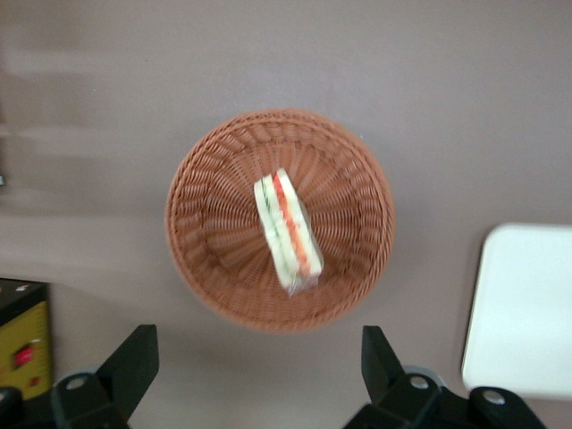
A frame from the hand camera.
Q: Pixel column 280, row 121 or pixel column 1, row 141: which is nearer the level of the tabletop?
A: pixel column 1, row 141
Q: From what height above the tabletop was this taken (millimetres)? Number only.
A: 486
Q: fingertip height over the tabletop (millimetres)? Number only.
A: 338
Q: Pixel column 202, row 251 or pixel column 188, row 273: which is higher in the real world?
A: pixel column 188, row 273
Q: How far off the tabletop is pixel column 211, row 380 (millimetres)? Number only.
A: 0
